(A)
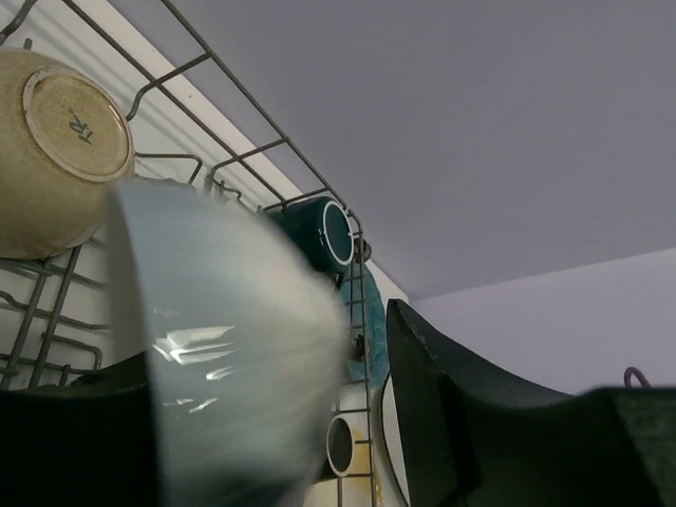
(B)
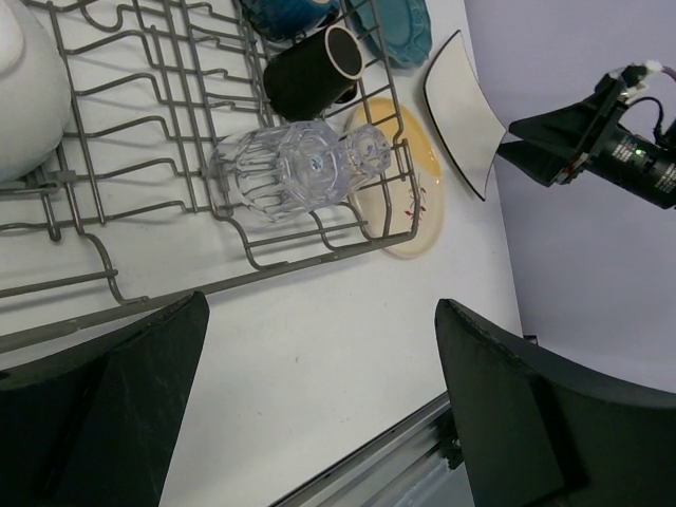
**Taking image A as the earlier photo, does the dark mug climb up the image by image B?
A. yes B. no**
A. yes

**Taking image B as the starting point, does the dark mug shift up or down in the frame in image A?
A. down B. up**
A. down

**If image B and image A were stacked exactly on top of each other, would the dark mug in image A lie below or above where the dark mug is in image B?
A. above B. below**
B. below

